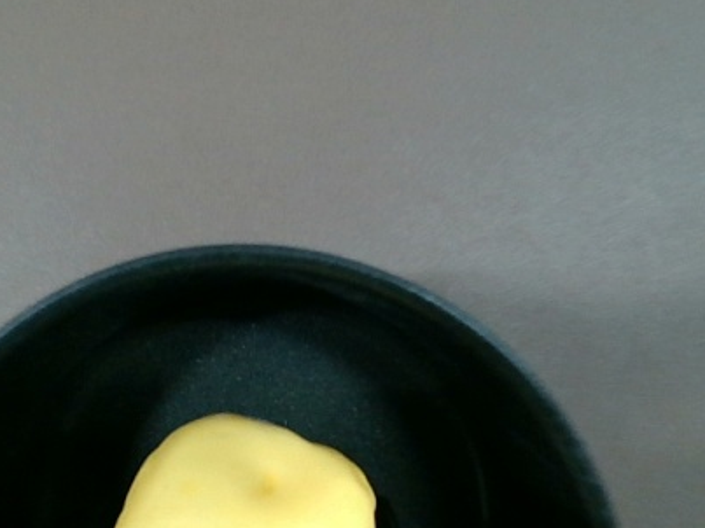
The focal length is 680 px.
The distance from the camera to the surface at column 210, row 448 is 0.140m.
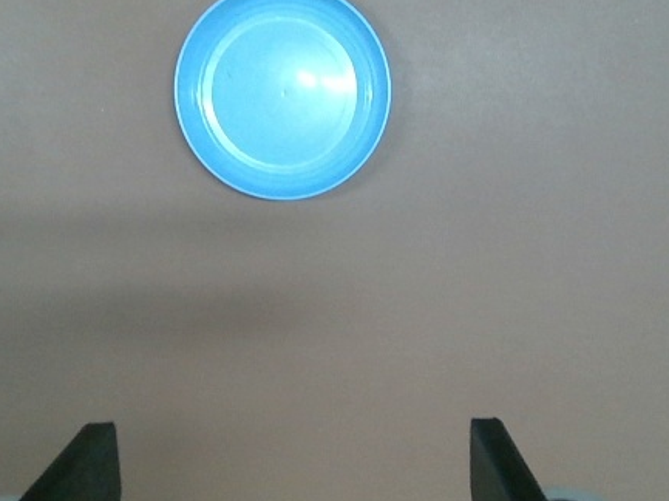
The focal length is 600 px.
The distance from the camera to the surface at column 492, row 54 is 0.550m.
